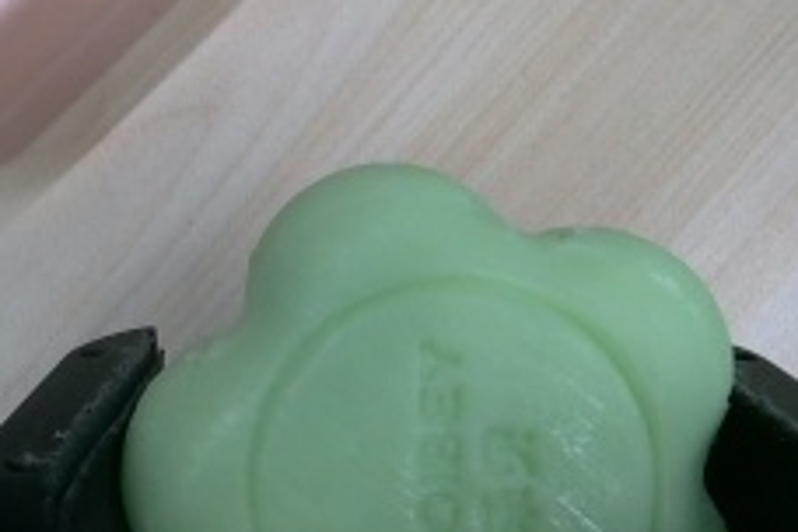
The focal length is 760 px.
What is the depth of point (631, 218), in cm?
15.5
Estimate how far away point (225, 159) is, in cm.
15.4
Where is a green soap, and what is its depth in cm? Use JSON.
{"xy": [414, 460], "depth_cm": 6.9}
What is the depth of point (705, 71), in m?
0.160
